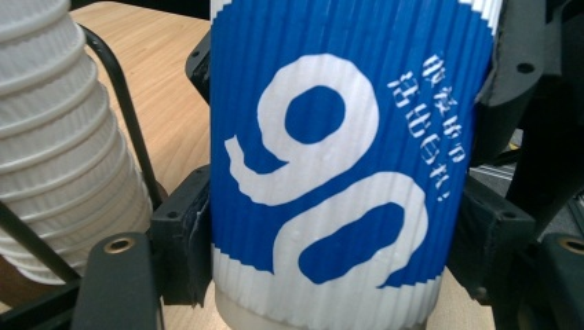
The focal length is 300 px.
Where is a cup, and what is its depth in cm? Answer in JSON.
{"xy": [347, 79], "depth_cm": 5.0}
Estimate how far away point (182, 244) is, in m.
0.065
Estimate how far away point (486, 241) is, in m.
0.067
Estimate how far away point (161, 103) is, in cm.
31.7
